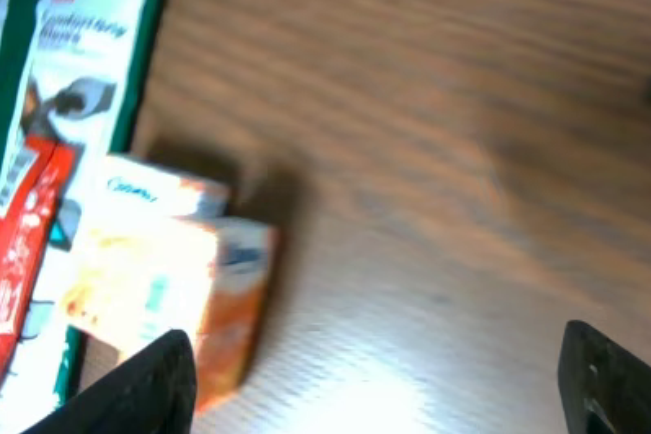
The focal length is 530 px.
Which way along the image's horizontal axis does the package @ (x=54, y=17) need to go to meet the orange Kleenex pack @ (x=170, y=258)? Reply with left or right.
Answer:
right
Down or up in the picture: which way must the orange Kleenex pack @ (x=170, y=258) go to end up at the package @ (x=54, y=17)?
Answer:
up
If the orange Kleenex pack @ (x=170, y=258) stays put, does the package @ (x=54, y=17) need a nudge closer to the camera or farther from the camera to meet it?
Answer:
closer
